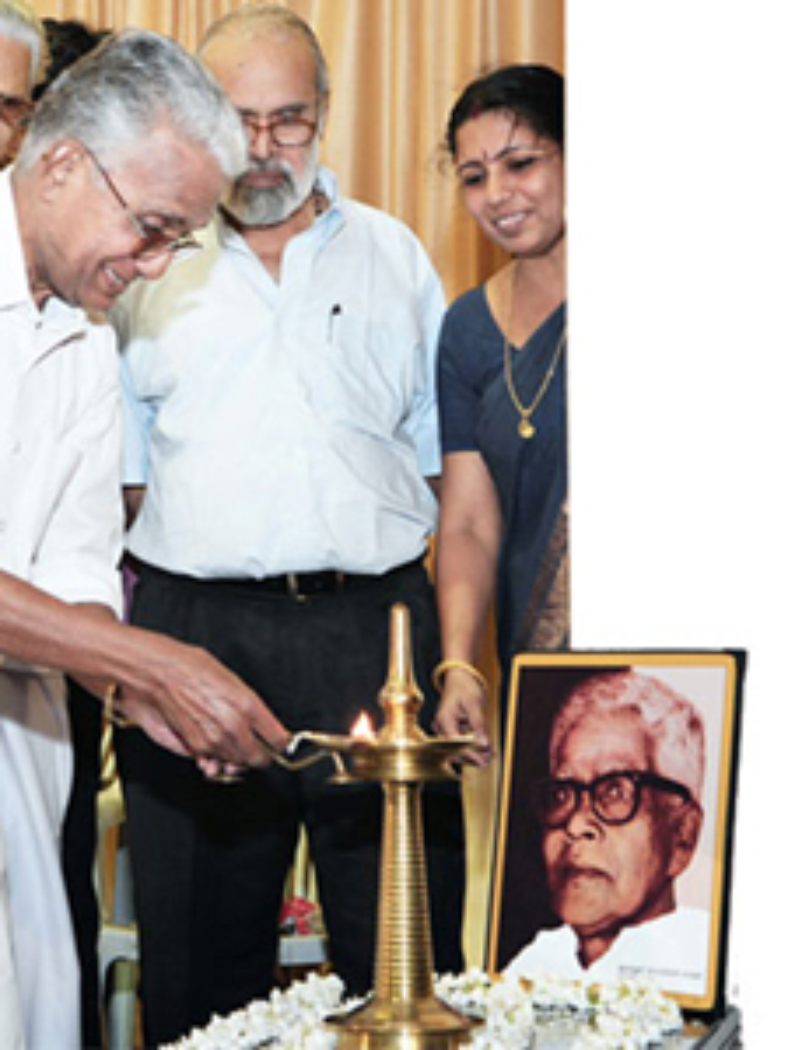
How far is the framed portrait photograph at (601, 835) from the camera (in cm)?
172.6
